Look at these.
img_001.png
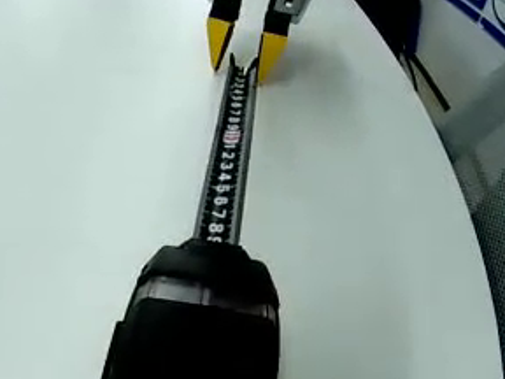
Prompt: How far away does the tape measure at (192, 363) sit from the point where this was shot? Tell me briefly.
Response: The camera sees the tape measure at (192, 363) at a depth of 3.2 in.

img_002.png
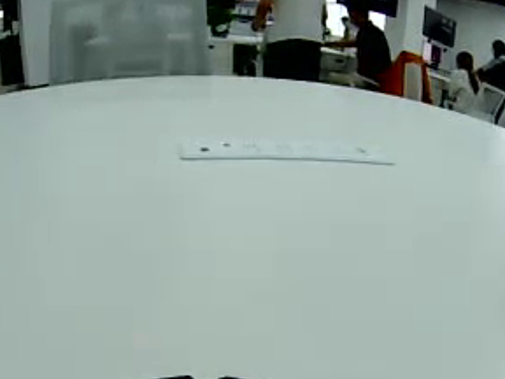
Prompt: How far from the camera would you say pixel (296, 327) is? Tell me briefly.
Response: In this image, the depth of pixel (296, 327) is roughly 8.4 in.

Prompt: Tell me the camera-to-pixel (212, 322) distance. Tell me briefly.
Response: In this image, the depth of pixel (212, 322) is roughly 8.3 in.

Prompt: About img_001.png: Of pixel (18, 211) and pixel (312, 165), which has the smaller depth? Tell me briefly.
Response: Between pixel (18, 211) and pixel (312, 165), the one more in the foreground is pixel (18, 211).

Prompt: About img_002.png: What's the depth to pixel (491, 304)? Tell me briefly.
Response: Seen from the camera, pixel (491, 304) lies at a depth of 9.8 in.

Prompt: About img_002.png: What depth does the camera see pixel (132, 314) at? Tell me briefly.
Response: The camera is separated from pixel (132, 314) by 8.2 in.

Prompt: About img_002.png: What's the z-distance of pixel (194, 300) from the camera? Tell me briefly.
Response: The camera sees pixel (194, 300) at a depth of 8.8 in.

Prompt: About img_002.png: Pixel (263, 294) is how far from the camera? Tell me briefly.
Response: Measured from the camera, pixel (263, 294) is 9.3 in away.

